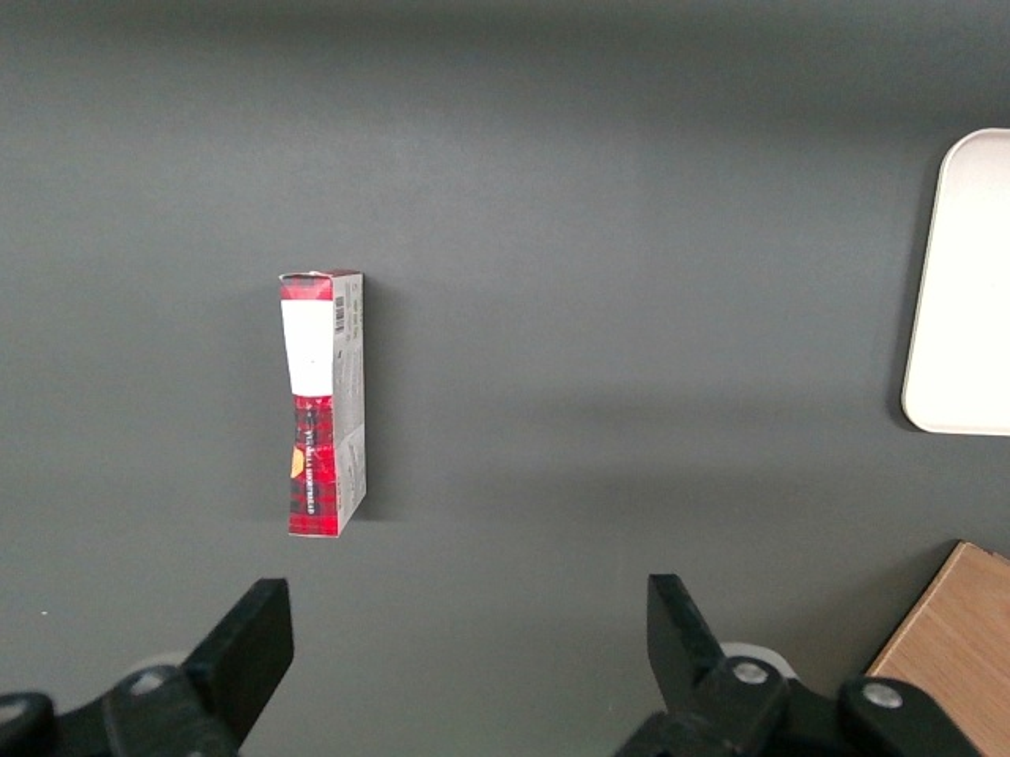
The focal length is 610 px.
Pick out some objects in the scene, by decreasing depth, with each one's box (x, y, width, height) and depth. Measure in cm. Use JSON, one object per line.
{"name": "white tray", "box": [903, 129, 107, 306], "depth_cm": 54.2}
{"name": "brown wooden block", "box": [868, 543, 142, 214], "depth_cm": 53.8}
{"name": "red and white box", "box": [281, 270, 85, 266], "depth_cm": 43.5}

